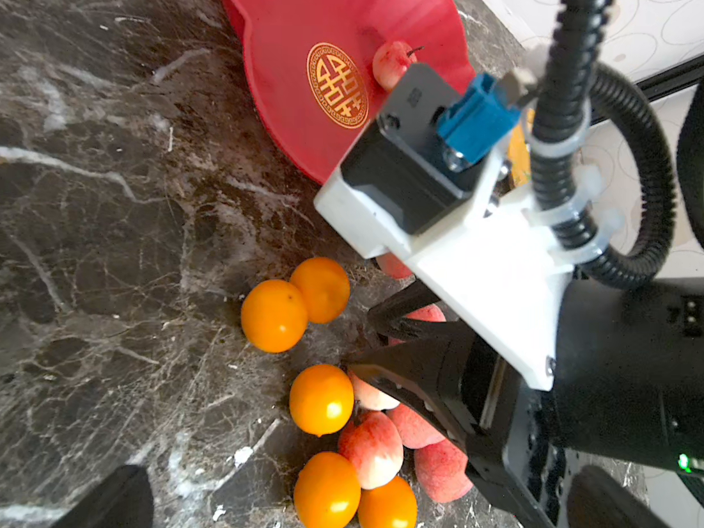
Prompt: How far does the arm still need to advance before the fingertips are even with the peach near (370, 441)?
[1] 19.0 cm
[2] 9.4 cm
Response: 2

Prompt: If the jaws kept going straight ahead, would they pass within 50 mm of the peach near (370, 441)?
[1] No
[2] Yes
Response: 1

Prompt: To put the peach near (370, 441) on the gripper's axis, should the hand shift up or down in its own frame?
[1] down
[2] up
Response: 1

